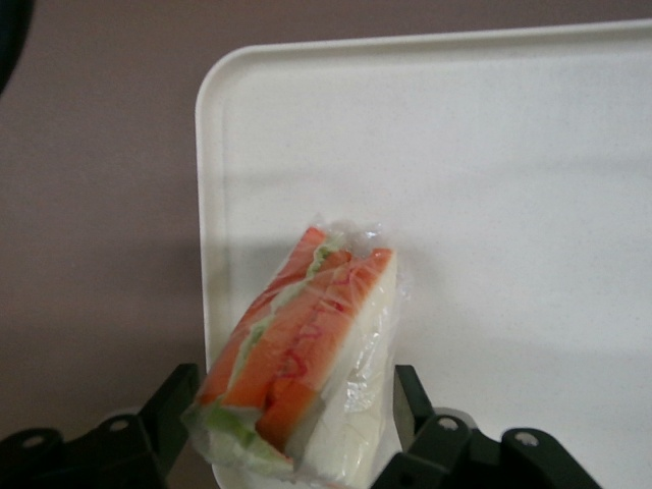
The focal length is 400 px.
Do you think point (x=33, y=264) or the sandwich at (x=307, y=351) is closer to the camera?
The sandwich at (x=307, y=351)

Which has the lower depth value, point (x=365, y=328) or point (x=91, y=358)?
Point (x=365, y=328)

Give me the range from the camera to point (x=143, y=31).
About 224 millimetres

